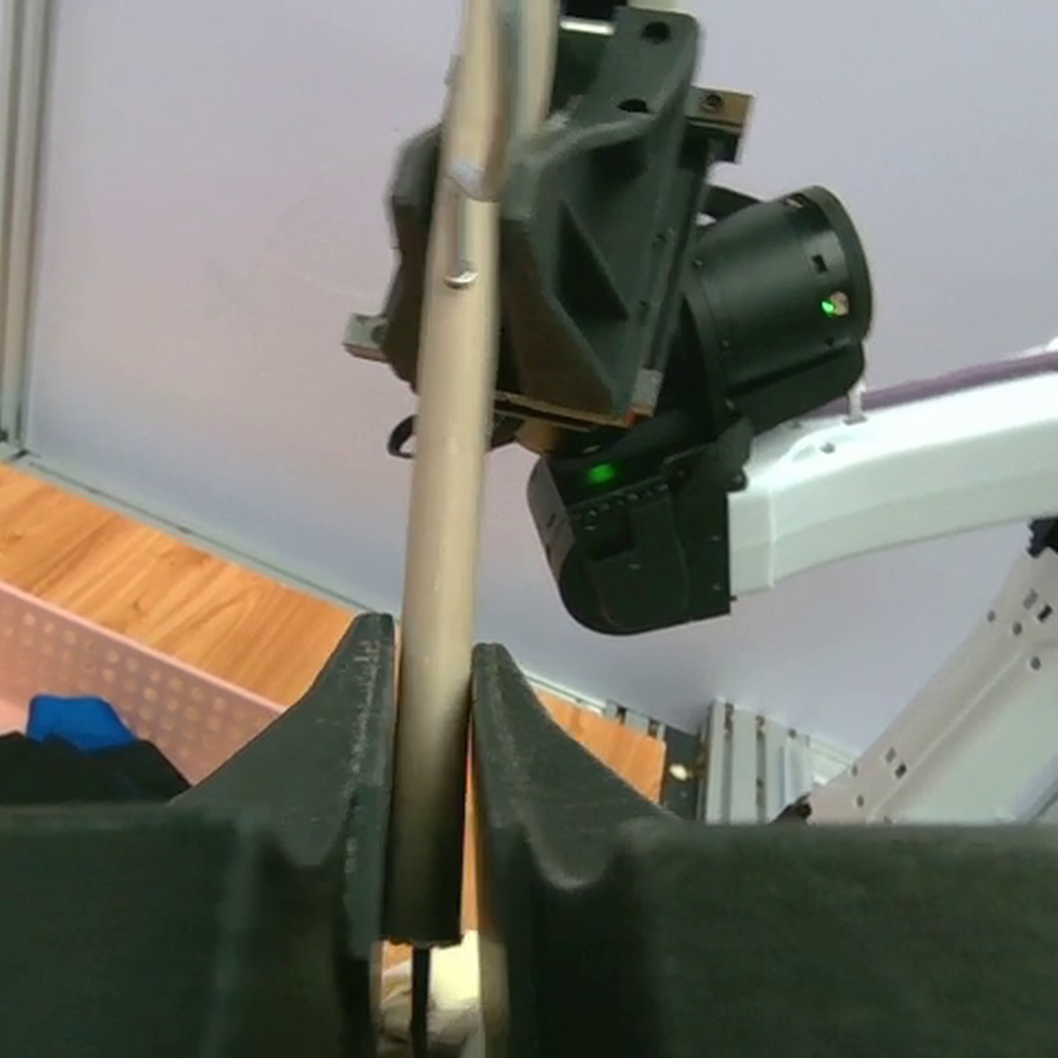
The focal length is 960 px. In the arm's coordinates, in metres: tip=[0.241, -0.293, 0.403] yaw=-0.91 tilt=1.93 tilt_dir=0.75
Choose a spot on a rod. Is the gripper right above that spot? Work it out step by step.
Rod: pixel (490, 133)
Going straight down, the gripper lands at: (446, 656)
Offset right in the image ~ -0.012 m, ignoring height (the point only appears right of the landing spot because of the viewpoint)
Offset up in the image ~ 0.045 m
Image right, in the arm's axes = (cos(yaw), sin(yaw)) = (cos(-0.91), sin(-0.91)) = (0.614, -0.790)
Image up, in the arm's axes = (-sin(yaw), cos(yaw)) = (0.790, 0.614)
Move = offset right * image right + offset up * image up = -0.012 * (0.614, -0.790) + 0.045 * (0.790, 0.614) = (0.028, 0.037) m
New position = tip + move = (0.241, -0.293) + (0.028, 0.037) = (0.269, -0.256) m
Length of the move = sqrt(0.028**2 + 0.037**2) = 0.046 m
Lined up (within 0.02 m)? 0.046 >= 0.02, so no
